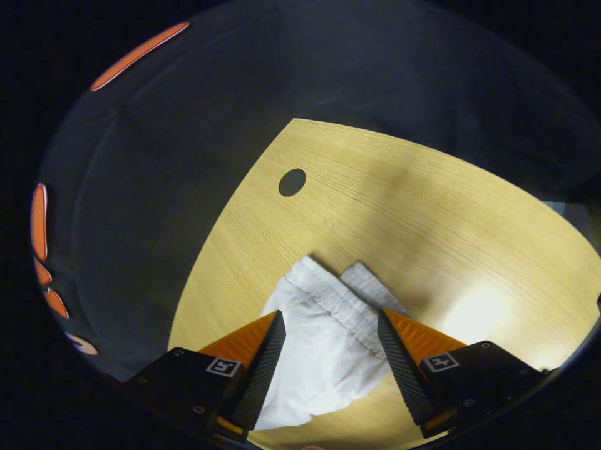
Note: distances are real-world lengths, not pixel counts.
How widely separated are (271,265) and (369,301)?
166 millimetres

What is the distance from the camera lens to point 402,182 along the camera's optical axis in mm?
231

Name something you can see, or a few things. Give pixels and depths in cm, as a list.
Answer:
- light wood-grain tabletop (422, 206): 20.5 cm

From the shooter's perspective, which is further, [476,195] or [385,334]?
[476,195]

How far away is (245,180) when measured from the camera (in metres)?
0.446

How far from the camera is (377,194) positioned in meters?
0.246

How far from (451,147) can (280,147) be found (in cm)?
48.7

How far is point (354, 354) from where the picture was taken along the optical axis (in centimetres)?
17.9

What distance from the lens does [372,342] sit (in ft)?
0.564

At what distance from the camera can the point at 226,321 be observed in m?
0.328

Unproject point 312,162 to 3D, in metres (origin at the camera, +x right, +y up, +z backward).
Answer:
(0.020, 0.125, -0.339)

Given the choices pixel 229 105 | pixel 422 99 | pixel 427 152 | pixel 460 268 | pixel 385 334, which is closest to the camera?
pixel 385 334

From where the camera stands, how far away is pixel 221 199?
0.441 metres

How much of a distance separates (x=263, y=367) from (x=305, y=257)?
0.606ft

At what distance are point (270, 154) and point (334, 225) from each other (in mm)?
269

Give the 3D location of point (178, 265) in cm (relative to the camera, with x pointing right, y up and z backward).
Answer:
(-31.8, -11.5, -43.9)

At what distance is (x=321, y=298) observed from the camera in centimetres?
22.9

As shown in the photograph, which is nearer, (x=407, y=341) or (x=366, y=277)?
(x=407, y=341)
